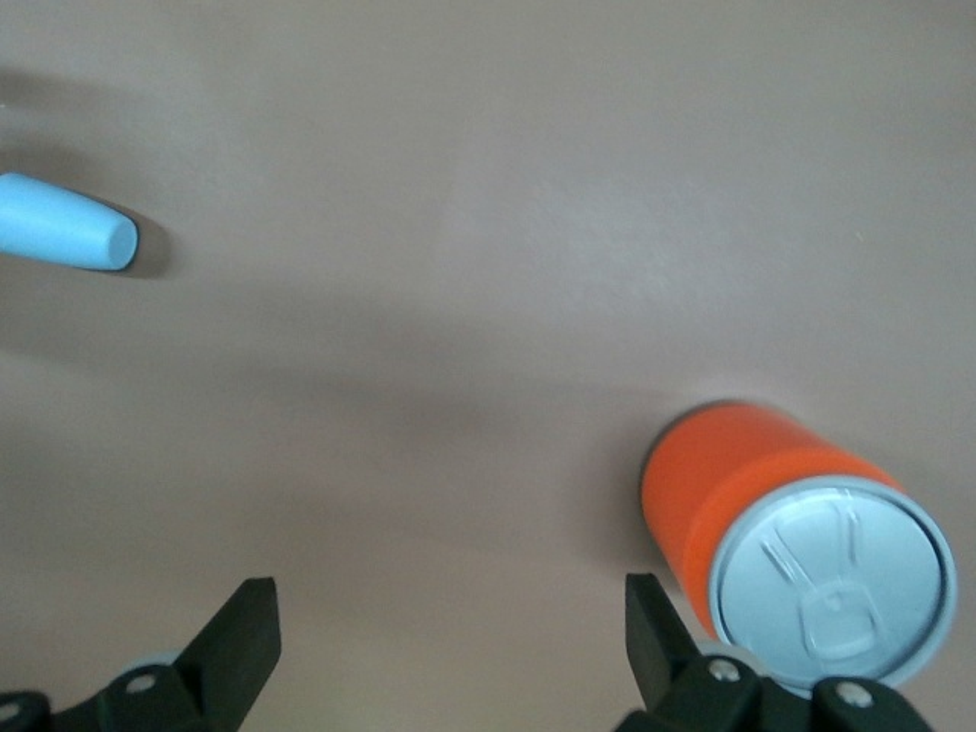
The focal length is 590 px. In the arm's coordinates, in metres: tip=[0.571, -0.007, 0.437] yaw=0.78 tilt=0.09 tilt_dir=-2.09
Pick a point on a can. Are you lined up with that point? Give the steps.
Can: at (804, 557)
Going straight down, the gripper lands at: (513, 366)
Gap right in the image ≈ 0.210 m
Gap up in the image ≈ -0.109 m
Image right, in the arm's axes = (cos(yaw), sin(yaw)) = (cos(0.78), sin(0.78)) = (0.711, 0.703)
Image up, in the arm's axes = (-sin(yaw), cos(yaw)) = (-0.703, 0.711)
Move = gap right · image right + gap up · image up = 0.210 · (0.711, 0.703) + (-0.109) · (-0.703, 0.711) = (0.226, 0.070) m
Goal = tip + move = (0.571, -0.007) + (0.226, 0.070) = (0.797, 0.063) m
Length of the move = √(0.226² + 0.070²) = 0.237 m
Lined up (within 0.02 m)? 0.237 ≥ 0.02, so no
